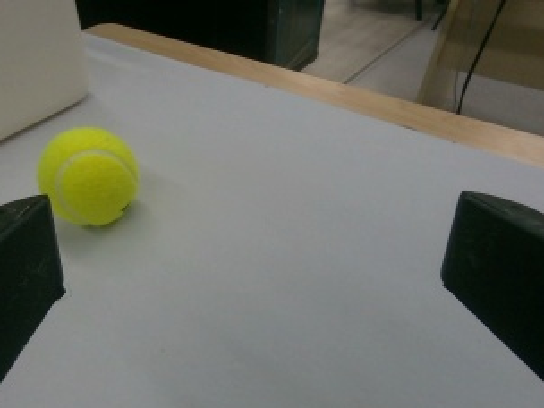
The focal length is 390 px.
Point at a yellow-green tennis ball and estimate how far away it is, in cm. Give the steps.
Pixel: (88, 172)
Opposite edges: (38, 176), (138, 176)
Size in the image = 138 - 38 = 100 px
Real size ≈ 6.2 cm
Distance from the camera = focal length * real size / size in the image = 390 * 6.2 / 100 = 24.2 cm
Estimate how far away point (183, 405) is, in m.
0.19
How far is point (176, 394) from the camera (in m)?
0.19
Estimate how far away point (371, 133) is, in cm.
37.1
